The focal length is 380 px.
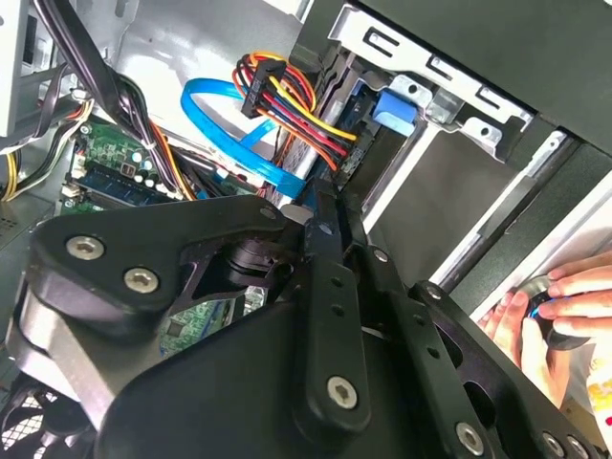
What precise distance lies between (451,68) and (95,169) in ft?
0.912

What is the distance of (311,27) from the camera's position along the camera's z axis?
12.4cm

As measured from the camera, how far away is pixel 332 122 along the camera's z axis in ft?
0.531

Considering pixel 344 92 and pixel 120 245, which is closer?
pixel 120 245

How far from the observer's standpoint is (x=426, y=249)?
8.98 inches

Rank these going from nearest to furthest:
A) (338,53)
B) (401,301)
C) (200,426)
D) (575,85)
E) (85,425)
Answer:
1. (200,426)
2. (401,301)
3. (575,85)
4. (338,53)
5. (85,425)

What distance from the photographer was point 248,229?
3.93 inches

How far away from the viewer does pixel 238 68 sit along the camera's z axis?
0.540 ft

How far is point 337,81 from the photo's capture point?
19.3 cm

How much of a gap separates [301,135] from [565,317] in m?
0.339

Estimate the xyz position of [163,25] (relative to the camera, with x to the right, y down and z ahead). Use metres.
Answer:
(-0.102, -0.146, 0.271)

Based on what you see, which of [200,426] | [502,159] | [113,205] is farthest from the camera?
[113,205]

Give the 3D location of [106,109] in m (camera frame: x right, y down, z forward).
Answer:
(-0.107, -0.064, 0.203)

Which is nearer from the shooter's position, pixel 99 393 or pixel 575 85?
pixel 99 393

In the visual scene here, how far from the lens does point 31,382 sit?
13.12 inches

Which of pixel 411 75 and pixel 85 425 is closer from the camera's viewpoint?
pixel 411 75

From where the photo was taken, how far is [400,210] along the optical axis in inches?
11.42

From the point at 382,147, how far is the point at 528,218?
0.067m

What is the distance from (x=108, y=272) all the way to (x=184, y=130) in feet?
0.875

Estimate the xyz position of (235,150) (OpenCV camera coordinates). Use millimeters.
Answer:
(-28, -32, 158)

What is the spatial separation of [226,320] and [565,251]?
340 mm

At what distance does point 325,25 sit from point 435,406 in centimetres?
11.5

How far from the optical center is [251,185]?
308 mm
